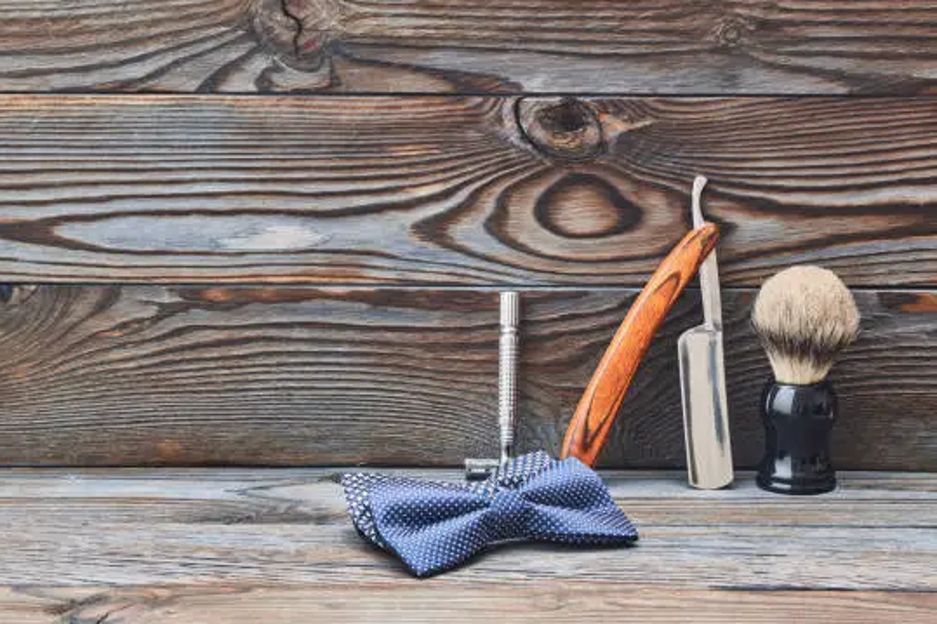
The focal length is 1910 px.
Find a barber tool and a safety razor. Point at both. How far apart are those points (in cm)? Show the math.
Barber tool: at (706, 381), depth ~ 90.7 cm
Safety razor: at (503, 390), depth ~ 93.2 cm
Difference across the image ~ 9.5 cm
Depth difference = 93.2 - 90.7 = 2.5 cm
Straight-line distance = sqrt(difference across the image**2 + depth difference**2) = sqrt(9.5**2 + 2.5**2) = 9.8 cm
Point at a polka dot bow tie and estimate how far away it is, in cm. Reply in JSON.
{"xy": [485, 511], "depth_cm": 82.4}
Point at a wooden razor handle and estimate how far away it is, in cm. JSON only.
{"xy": [633, 345], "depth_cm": 91.1}
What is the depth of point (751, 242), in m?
0.96
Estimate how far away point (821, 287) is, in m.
0.88
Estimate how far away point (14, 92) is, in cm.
96.4
